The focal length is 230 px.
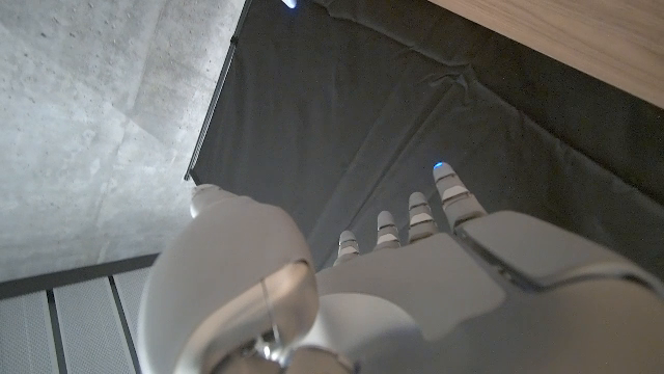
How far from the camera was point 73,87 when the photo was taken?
640mm

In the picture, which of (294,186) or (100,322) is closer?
(294,186)

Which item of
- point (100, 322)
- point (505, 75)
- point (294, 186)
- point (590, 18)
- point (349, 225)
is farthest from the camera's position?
point (100, 322)

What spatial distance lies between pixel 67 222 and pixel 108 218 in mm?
103

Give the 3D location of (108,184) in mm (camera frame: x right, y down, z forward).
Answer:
(-807, -47, 826)

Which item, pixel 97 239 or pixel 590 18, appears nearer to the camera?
pixel 590 18

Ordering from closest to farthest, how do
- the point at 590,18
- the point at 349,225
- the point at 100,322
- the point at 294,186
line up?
the point at 590,18 → the point at 349,225 → the point at 294,186 → the point at 100,322

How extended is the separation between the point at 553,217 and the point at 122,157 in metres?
1.189

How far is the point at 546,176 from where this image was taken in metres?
0.374

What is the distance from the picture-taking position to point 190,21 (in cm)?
71.3

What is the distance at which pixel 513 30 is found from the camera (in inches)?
14.08

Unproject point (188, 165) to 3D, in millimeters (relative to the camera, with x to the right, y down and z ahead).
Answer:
(-590, -123, 937)

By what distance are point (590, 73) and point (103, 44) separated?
3.490ft

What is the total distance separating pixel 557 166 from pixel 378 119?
309 millimetres

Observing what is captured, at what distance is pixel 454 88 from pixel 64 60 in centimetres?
95.4

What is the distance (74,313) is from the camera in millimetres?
818

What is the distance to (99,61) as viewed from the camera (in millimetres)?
642

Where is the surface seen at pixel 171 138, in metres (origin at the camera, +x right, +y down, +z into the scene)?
(-0.612, -0.208, 0.873)

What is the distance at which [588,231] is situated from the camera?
35.2 cm

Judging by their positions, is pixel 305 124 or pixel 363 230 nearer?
pixel 363 230

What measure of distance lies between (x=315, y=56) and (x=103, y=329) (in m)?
1.120

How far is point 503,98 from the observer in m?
0.387

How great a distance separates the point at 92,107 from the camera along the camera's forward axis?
0.687 metres
